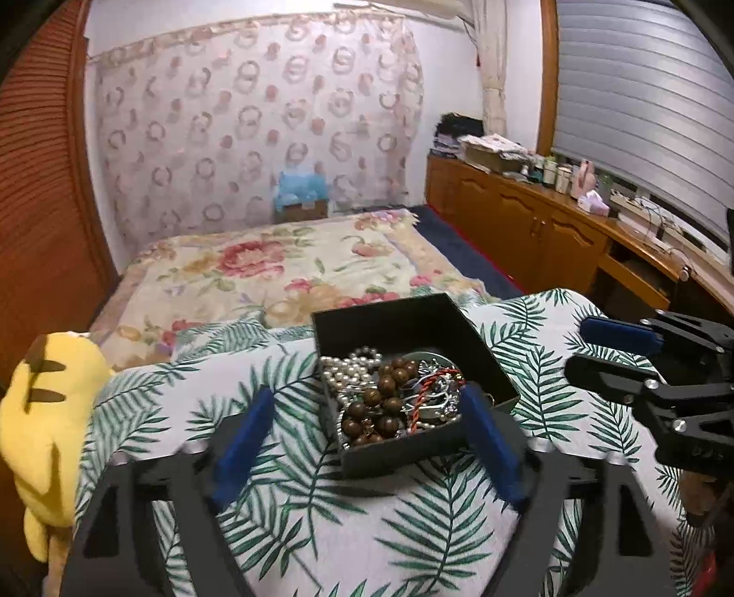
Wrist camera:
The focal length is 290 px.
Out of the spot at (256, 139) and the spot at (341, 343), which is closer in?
The spot at (341, 343).
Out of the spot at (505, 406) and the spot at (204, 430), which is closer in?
The spot at (505, 406).
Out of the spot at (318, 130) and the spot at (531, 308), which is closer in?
The spot at (531, 308).
